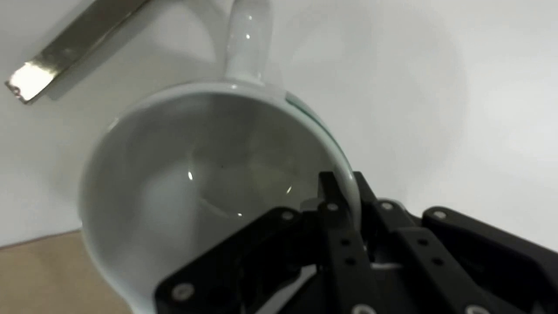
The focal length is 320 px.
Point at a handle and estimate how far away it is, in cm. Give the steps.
Pixel: (250, 22)
Edge pixels: (228, 38), (269, 43)
Apparent size = √((269 − 228)² + (43 − 38)²) = 41 px
Actual size ≈ 2.5 cm
Depth = focal length × actual size / apparent size = 320 × 2.5 / 41 = 19.5 cm
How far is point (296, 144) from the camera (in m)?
0.203
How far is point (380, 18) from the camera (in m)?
0.194
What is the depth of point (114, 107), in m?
0.207
